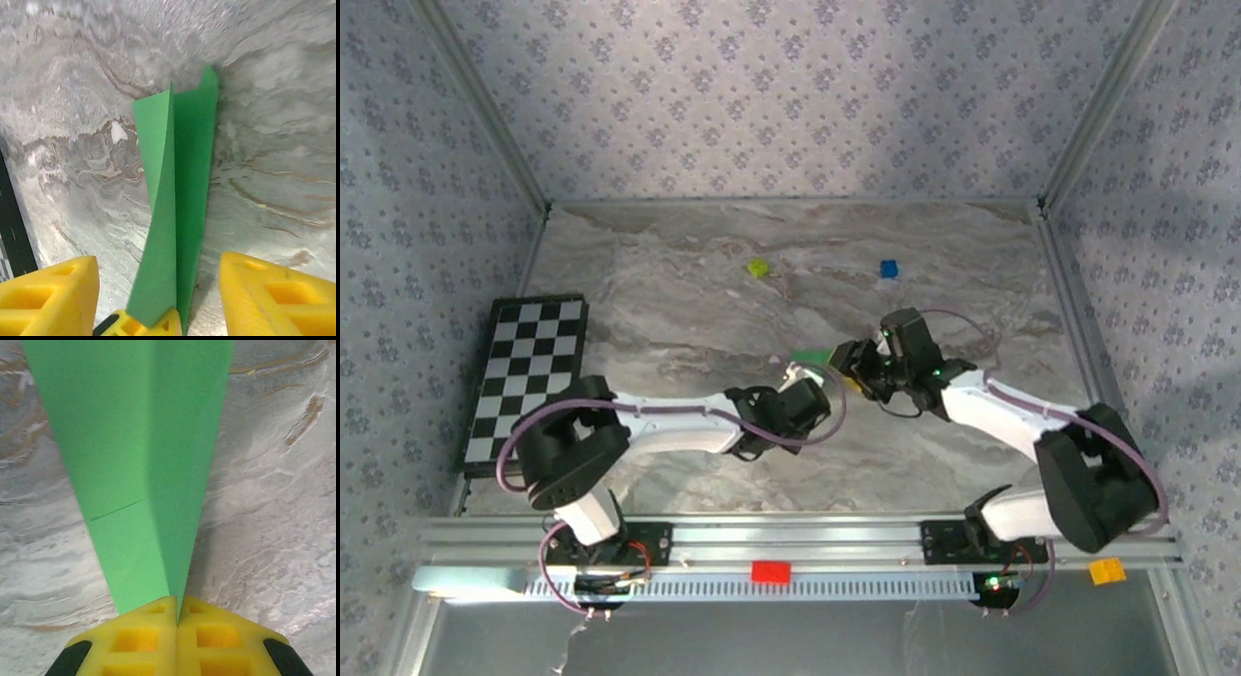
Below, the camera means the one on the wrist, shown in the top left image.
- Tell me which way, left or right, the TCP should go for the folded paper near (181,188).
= right
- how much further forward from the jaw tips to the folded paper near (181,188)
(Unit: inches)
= 3.5
